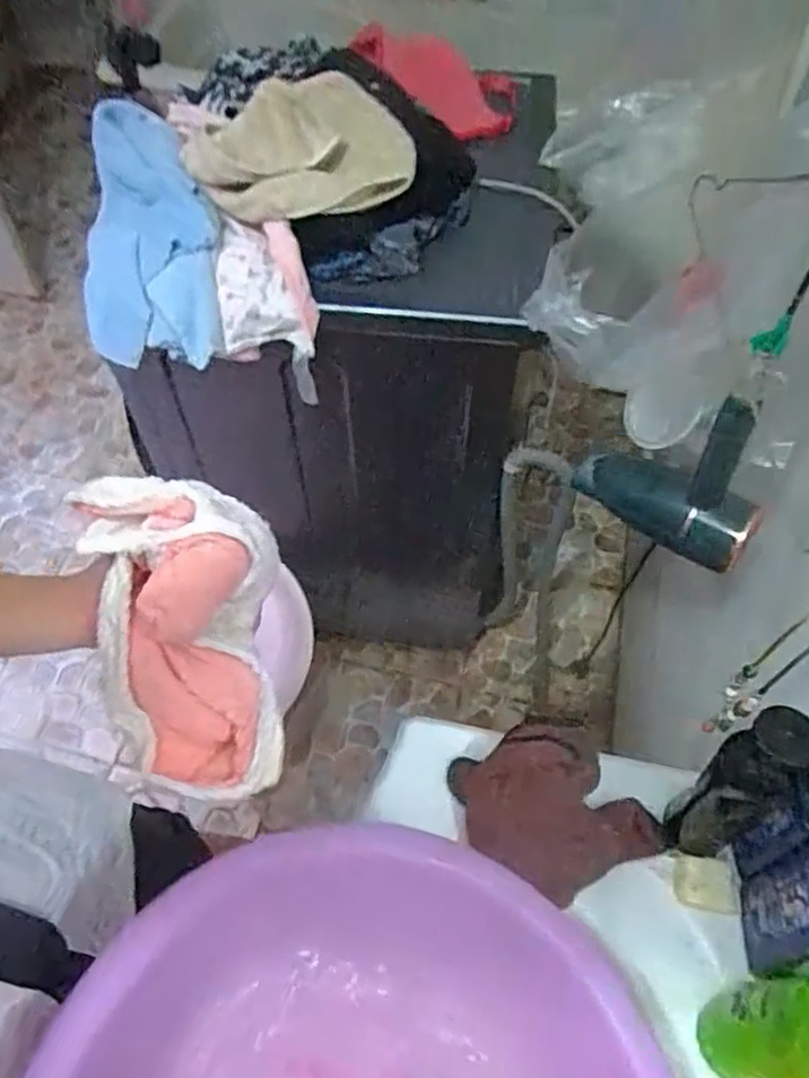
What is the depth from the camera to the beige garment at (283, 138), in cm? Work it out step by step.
Edges: (183, 166), (410, 135)
True size across the line of sight ≈ 27.6 cm
Apparent size = √((410 − 183)² + (166 − 135)²) = 229 px
Focal length ≈ 740 px
Distance from the camera = focal length × true size ÷ apparent size = 740 × 27.6 ÷ 229 = 89.2 cm
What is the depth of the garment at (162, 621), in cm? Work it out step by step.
Edges: (164, 479), (226, 803)
True size across the line of sight ≈ 20.3 cm
Apparent size = √((226 − 164)² + (803 − 479)²) = 330 px
Distance from the camera = focal length × true size ÷ apparent size = 740 × 20.3 ÷ 330 = 45.5 cm
